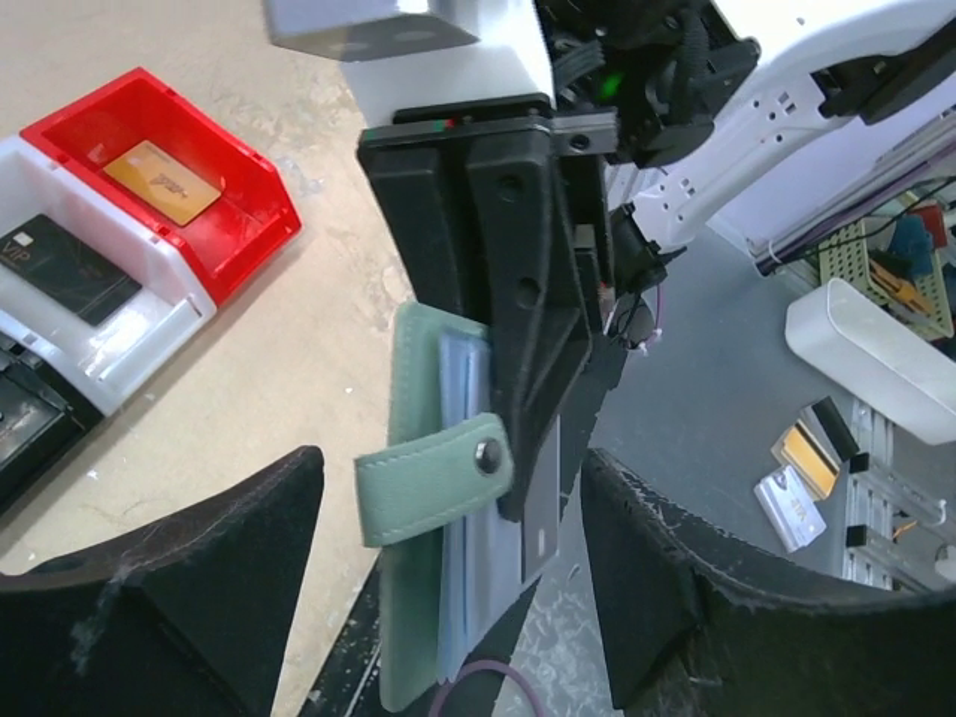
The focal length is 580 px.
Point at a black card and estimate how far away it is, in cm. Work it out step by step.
Location: (41, 253)
Opposite edges: (11, 231), (119, 306)
Size in the image = sqrt((119 - 11)^2 + (306 - 231)^2) = 131 px
Physical size: about 10.1 cm
Depth = focal length * physical size / size in the image = 580 * 10.1 / 131 = 44.7 cm
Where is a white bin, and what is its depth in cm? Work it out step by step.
Location: (838, 329)
Opposite edges: (857, 395), (904, 327)
Size in the image = sqrt((904 - 857)^2 + (395 - 327)^2) = 83 px
Physical size: about 11.7 cm
Depth = focal length * physical size / size in the image = 580 * 11.7 / 83 = 81.8 cm
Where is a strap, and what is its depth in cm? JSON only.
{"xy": [416, 486], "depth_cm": 13.9}
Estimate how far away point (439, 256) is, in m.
0.175
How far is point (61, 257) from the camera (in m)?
0.478
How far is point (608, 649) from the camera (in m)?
0.118
